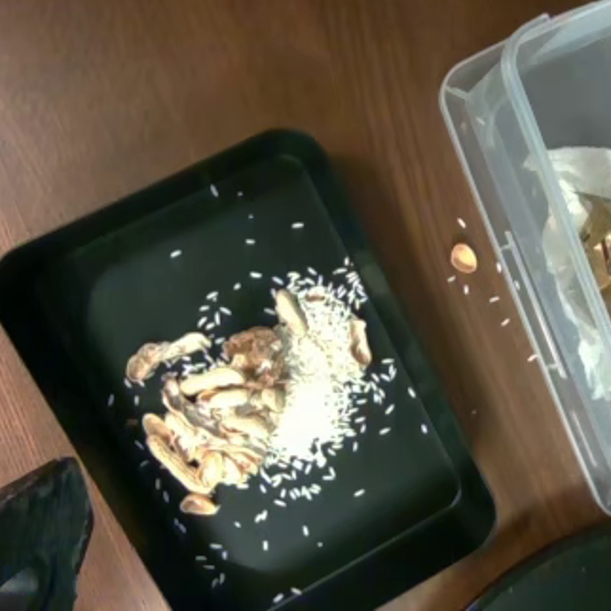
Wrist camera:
Can you tell how far the shallow black tray at (101, 287) is from the camera? A rough figure will do. Say it as you would aloud.
thirty-five centimetres
need to line the fingers up with the shallow black tray at (101, 287), which way, left or right?
left
